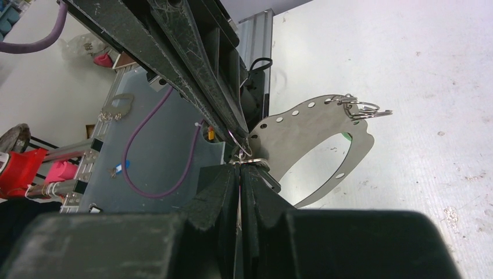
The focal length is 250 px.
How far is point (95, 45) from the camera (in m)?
2.266
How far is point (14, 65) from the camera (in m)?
1.838
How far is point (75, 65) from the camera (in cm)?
220.9
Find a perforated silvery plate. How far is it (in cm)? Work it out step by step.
Location: (288, 133)
Edge pixels: (273, 177), (344, 109)
Size in the image = √((344 - 273)² + (177 - 109)²) = 98 px
Physical size ≈ 5.9 cm
Depth = focal length · physical size / size in the image = 250 · 5.9 / 98 = 15.1 cm
